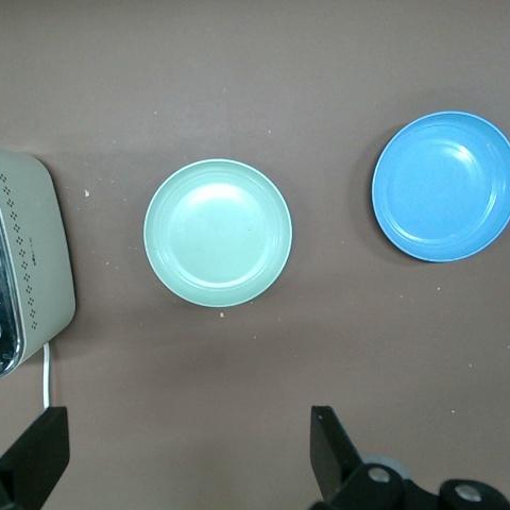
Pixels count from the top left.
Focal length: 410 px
Operator: Suppose a toy car drives from the toaster straight to the photo's right side. Does it have to cross the middle of the photo?
Robot: yes
Operator: In the camera image, does the toaster fail to be on the gripper's right?
Robot: yes
